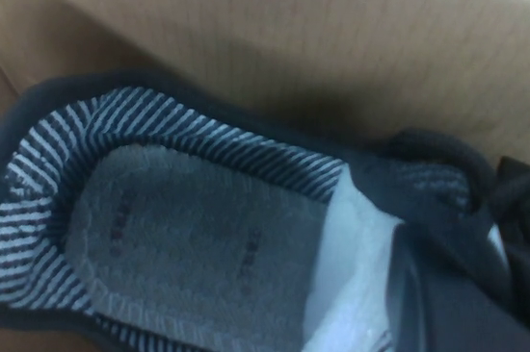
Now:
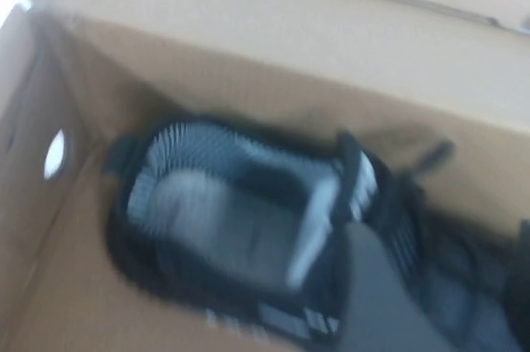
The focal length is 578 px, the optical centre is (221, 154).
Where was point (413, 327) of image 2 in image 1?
on the gripper
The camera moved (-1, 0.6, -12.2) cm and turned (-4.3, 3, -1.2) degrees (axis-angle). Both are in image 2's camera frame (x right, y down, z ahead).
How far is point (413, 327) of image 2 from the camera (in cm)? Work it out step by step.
Match in image 1: it moves with the camera, so can't triangulate
Estimated depth ≈ 7.8 cm
